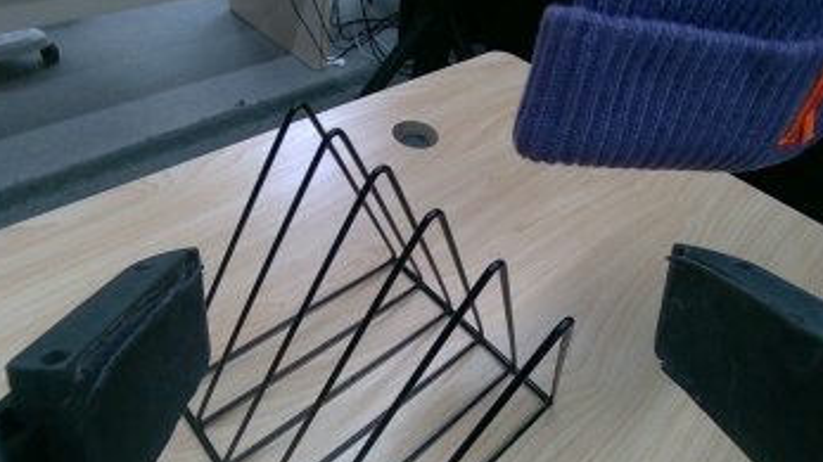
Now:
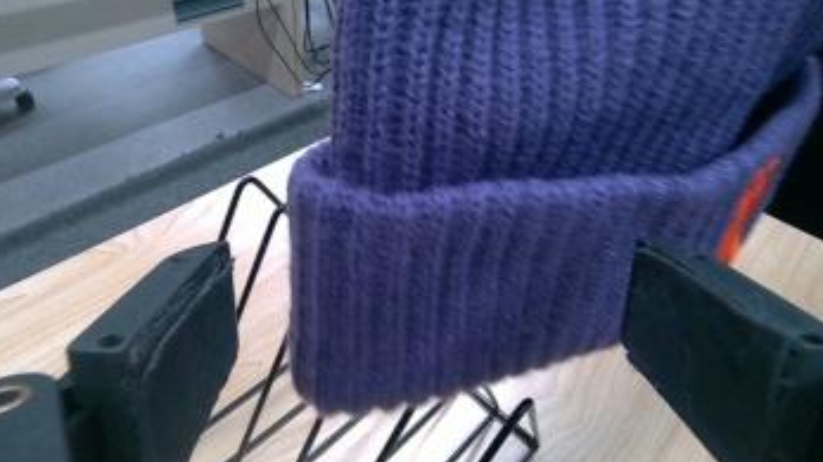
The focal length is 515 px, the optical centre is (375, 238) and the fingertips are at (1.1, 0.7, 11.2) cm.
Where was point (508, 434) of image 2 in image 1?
[518, 390]
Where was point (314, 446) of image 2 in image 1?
[336, 384]
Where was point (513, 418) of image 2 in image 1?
[523, 372]
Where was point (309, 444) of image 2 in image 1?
[332, 381]
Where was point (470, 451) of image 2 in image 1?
[482, 403]
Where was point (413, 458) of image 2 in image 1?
[428, 405]
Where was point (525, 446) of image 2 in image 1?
[538, 403]
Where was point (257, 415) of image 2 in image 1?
[283, 350]
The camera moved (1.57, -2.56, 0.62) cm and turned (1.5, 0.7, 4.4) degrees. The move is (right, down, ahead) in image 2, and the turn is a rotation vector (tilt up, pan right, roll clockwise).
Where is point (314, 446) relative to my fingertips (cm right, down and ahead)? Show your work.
Same point in image 1: (336, 384)
Lens distortion: small
With the camera's turn undone = (336, 384) rotated by (-1.5, -0.7, -4.4) degrees = (341, 402)
Disparity in y = 402 − 446 = -44 px
Pixels from centre = 402 − 238 = 164 px
Depth = (focal length × move down − pixels from centre × move ahead) ÷ disparity = (515 × (-2.56) − 164 × 0.62) ÷ (-44) = (-1318.4 − 101.68) ÷ (-44) = -1420.08 ÷ (-44) = 32.3 cm
Right of the camera ≈ -3.8 cm
Down from the camera ≈ 13.2 cm
From the fingertips = (right, down, depth) − fingertips = (-3.8, 13.2, 32.3) − (1.1, 0.7, 11.2) = (-4.9, 12.5, 21.1) cm
If I closed now, would that point be between the fingertips? no
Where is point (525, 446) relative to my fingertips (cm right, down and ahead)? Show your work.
Same point in image 1: (538, 403)
Lens distortion: small
With the camera's turn undone = (538, 403) rotated by (-1.5, -0.7, -4.4) degrees = (545, 404)
Disparity in y = 404 − 446 = -42 px
Pixels from centre = 404 − 238 = 166 px
Depth = (focal length × move down − pixels from centre × move ahead) ÷ disparity = (515 × (-2.56) − 166 × 0.62) ÷ (-42) = (-1318.4 − 102.92) ÷ (-42) = -1421.32 ÷ (-42) = 33.8 cm
Right of the camera ≈ 9.9 cm
Down from the camera ≈ 13.8 cm
From the fingertips = (right, down, depth) − fingertips = (9.9, 13.8, 33.8) − (1.1, 0.7, 11.2) = (8.8, 13.1, 22.6) cm
If I closed now, would that point be between the fingertips? no
